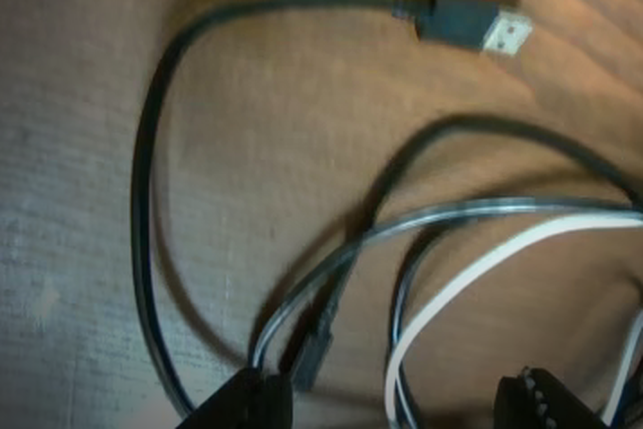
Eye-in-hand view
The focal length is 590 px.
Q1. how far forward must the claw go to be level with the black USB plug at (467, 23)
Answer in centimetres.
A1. 11.0

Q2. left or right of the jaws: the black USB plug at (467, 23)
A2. right

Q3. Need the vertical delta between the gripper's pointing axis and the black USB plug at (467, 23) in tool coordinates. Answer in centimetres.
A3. up: 4.1

